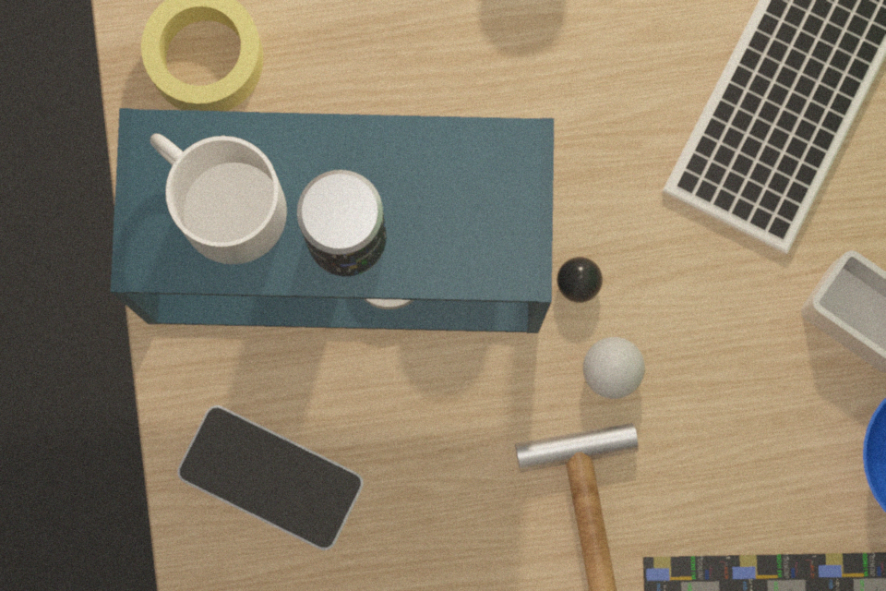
**Can you tell how far the phone near 270,477 is from the camera? Give it in feet.**
about 5.9 ft

**How far away from the viewer does the mug near 224,198 sit? Give it in feet.**
about 5.4 ft

**In this picture, how far from the camera is the ball near 580,279? Give it in feet.**
about 5.9 ft

